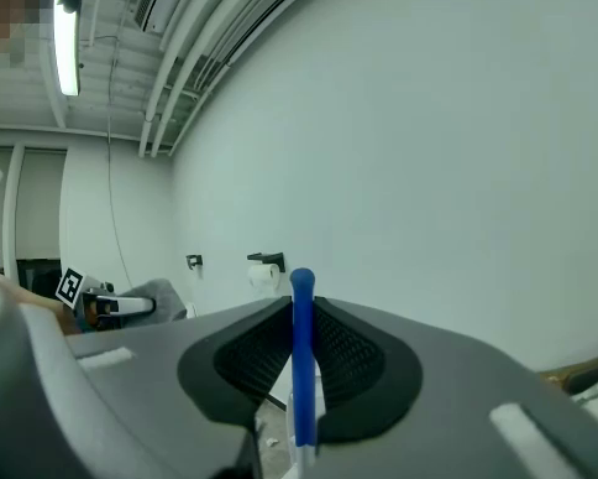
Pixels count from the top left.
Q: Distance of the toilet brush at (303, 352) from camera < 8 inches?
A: Yes
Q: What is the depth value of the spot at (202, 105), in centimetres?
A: 152.0 centimetres
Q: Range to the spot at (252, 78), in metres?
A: 0.941 metres
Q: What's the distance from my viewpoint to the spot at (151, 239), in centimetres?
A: 215.5 centimetres
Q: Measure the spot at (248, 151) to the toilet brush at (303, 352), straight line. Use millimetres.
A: 1106 millimetres
